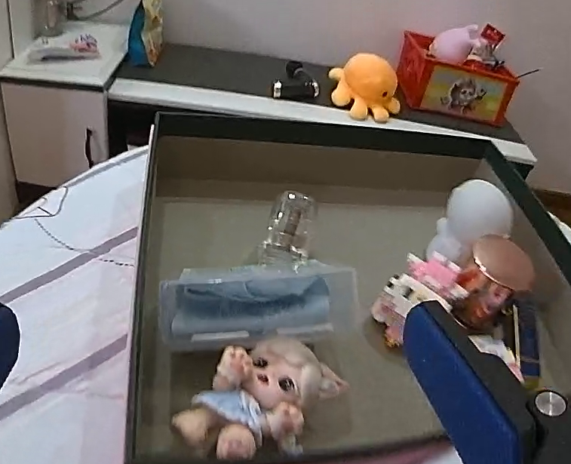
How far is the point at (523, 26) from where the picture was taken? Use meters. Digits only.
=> 1.29
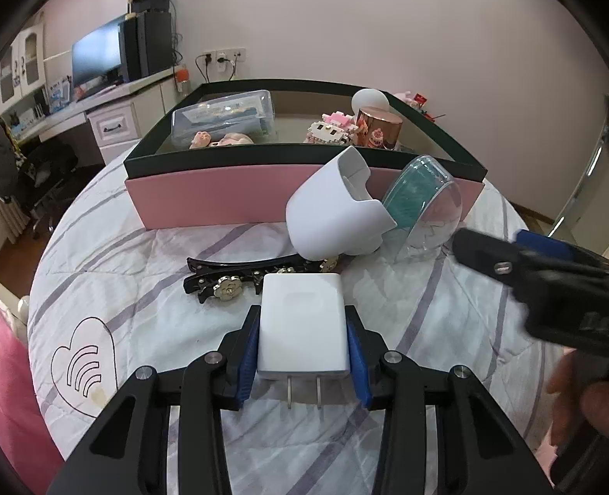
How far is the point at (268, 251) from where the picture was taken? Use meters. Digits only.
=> 0.15
